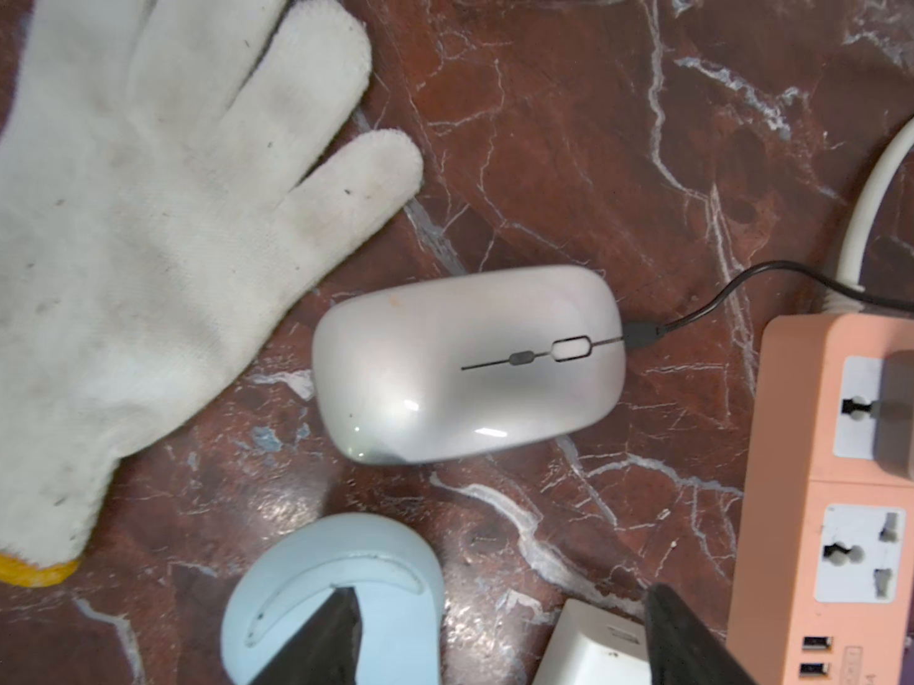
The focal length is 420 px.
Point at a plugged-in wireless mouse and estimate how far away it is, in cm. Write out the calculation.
Location: (466, 363)
Opposite edges: (317, 390), (622, 340)
Span in pixels = sqrt((622 - 317)^2 + (390 - 340)^2) = 309 px
Real span: about 10.6 cm
Distance from the camera = focal length * real span / span in pixels = 420 * 10.6 / 309 = 14.4 cm
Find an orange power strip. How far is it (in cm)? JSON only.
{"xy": [831, 490], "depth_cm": 14.8}
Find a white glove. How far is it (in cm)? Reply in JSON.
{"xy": [103, 258], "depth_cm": 13.4}
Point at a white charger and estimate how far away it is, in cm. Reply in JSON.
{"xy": [587, 677], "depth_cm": 14.7}
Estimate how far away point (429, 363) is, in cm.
13.5
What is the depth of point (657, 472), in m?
0.172
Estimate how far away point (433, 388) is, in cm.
13.5
